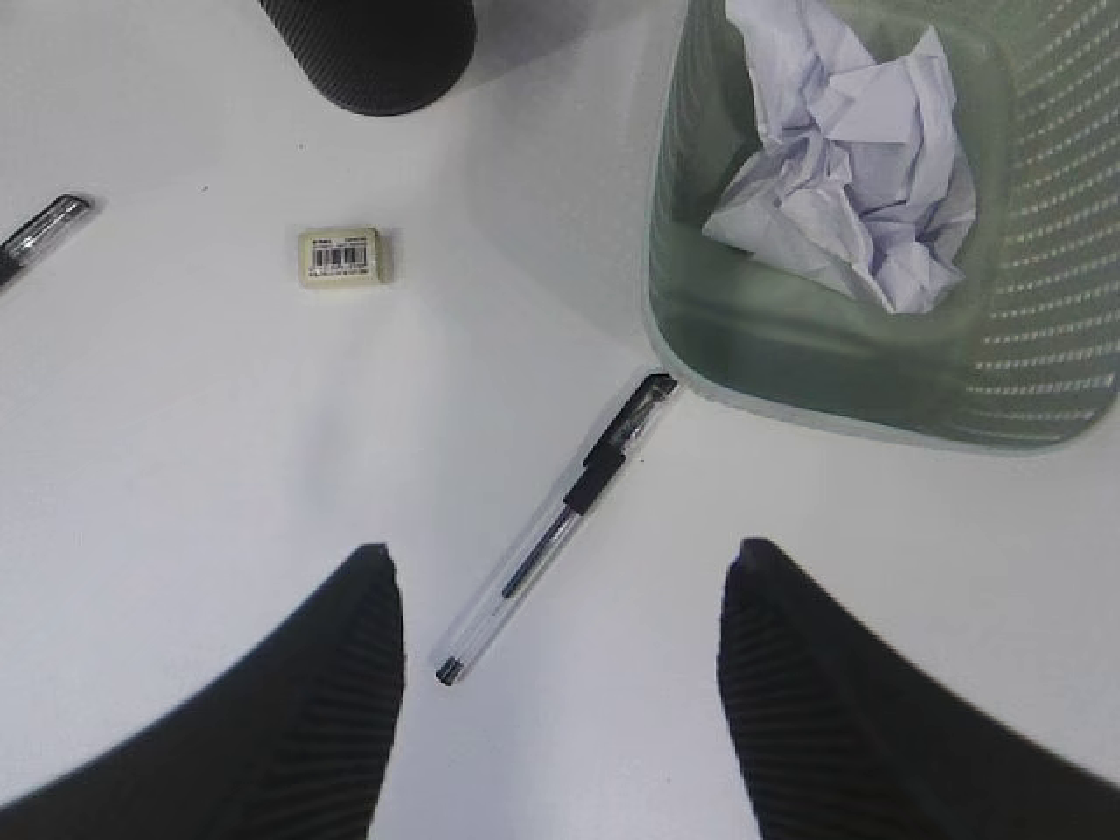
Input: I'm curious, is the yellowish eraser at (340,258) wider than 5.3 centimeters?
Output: no
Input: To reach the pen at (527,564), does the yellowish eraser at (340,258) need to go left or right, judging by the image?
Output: right
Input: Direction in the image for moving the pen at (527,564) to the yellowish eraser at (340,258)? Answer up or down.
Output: up
